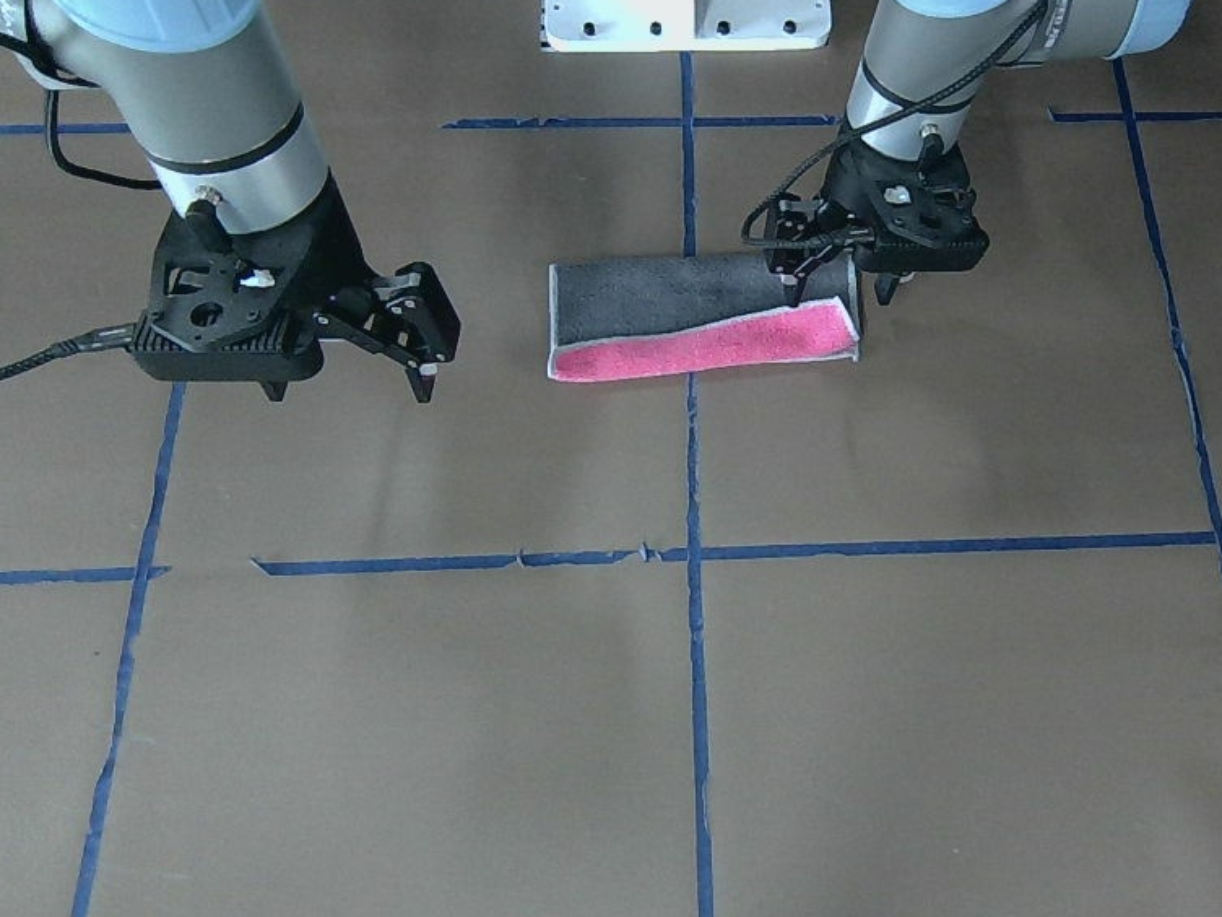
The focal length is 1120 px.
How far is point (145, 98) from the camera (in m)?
0.48
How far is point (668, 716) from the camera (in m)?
0.79
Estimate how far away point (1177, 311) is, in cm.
93.7
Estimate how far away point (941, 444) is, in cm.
88.2
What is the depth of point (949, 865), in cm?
75.4
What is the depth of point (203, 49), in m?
0.47
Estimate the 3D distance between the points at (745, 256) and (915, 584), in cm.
29.9
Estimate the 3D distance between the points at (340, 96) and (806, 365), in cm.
48.6
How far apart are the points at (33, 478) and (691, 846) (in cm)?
56.0
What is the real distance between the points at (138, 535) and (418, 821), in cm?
29.9
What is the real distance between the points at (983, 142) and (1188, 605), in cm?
43.9
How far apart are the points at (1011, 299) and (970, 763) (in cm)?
37.7
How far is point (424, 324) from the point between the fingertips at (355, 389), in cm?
10.2
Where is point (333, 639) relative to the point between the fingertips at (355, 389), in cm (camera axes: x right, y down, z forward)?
-4.9, 17.5, 9.0
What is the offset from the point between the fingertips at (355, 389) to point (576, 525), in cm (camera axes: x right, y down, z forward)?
11.6, 9.9, 13.5
